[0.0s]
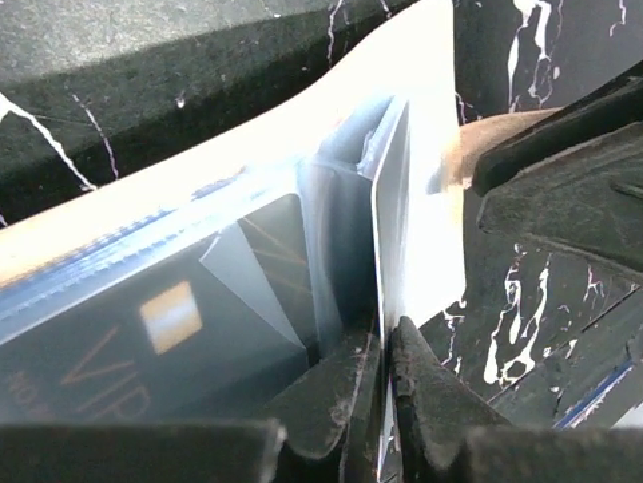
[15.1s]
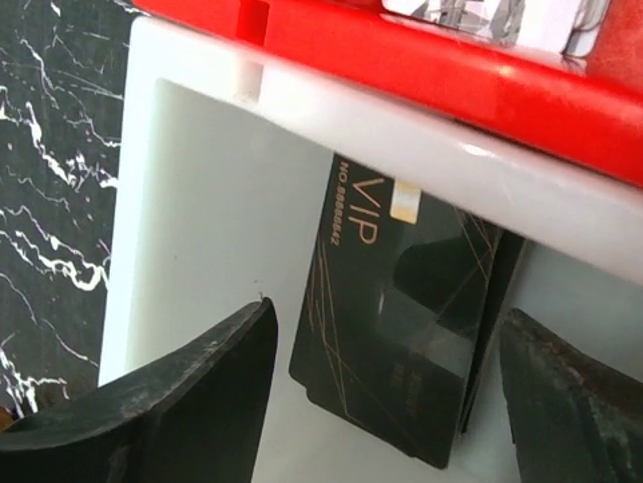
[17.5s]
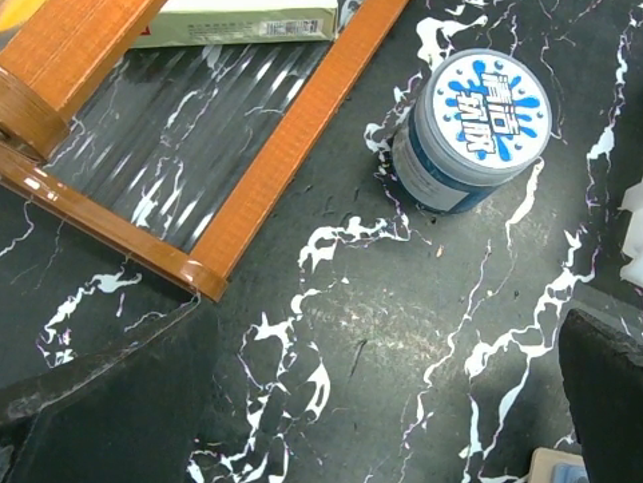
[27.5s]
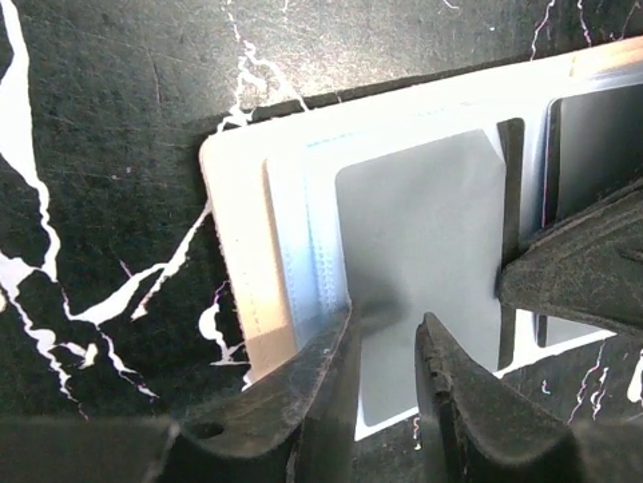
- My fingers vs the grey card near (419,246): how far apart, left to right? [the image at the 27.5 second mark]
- right 0.4 inches
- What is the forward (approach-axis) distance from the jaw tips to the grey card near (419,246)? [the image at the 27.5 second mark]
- 0.7 inches
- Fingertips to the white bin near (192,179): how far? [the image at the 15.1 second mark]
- 2.3 inches
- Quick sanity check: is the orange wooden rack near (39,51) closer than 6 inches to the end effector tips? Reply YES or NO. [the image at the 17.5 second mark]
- YES
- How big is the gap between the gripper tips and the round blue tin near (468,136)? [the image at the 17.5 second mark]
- 5.6 inches
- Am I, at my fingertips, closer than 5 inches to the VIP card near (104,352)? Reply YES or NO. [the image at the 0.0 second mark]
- YES
